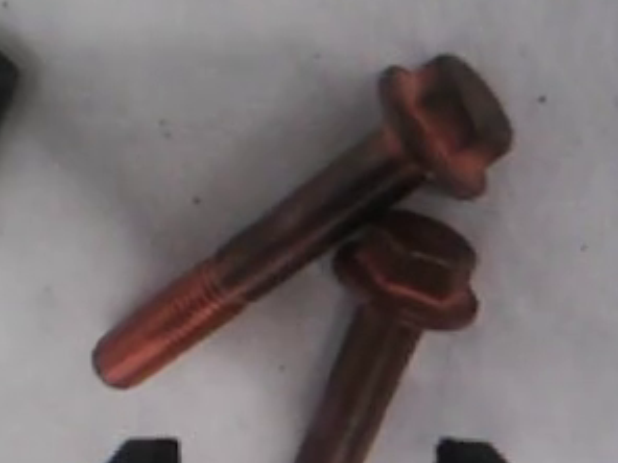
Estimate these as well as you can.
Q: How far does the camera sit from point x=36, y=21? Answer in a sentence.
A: Point x=36, y=21 sits about 15.8 cm away.
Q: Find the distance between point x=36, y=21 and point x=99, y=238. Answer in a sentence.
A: It comes to 3.5 cm.
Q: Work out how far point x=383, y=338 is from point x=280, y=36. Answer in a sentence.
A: The distance is about 4.5 cm.
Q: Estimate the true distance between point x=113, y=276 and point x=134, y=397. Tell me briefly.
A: Around 2.0 cm, point to point.
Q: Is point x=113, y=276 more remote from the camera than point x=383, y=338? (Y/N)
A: Y.
